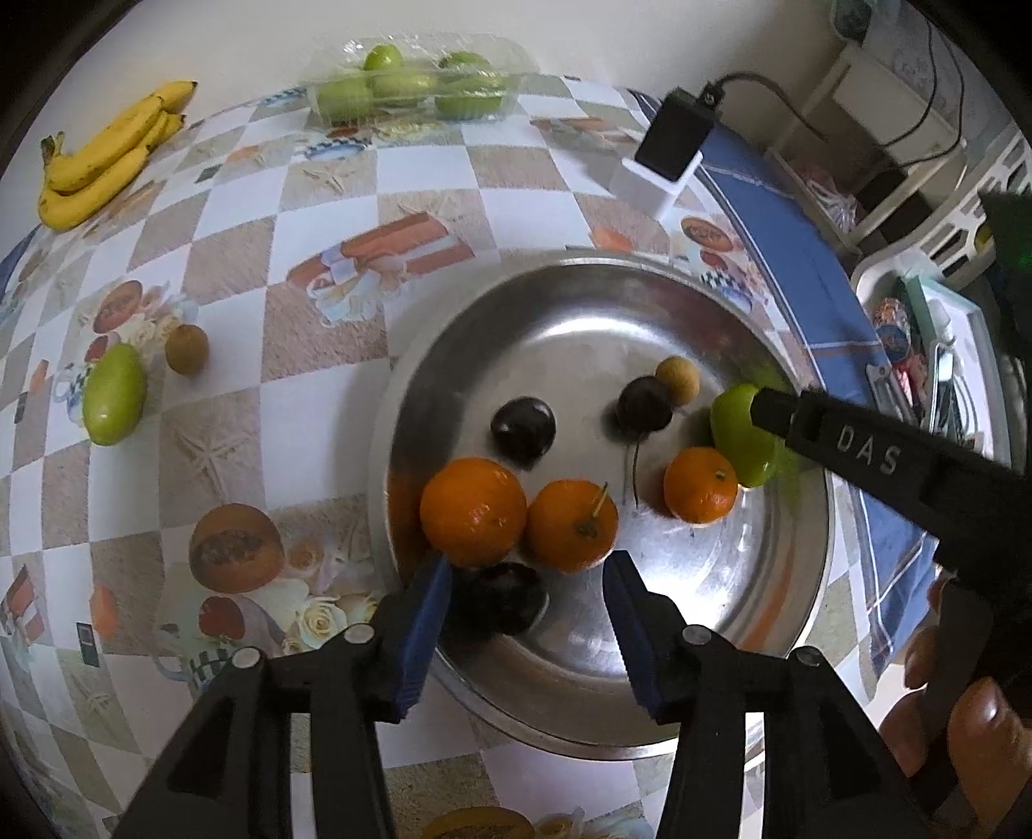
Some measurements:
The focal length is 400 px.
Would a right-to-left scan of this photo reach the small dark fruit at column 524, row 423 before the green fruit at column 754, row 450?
no

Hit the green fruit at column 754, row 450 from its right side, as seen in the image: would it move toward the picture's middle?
yes

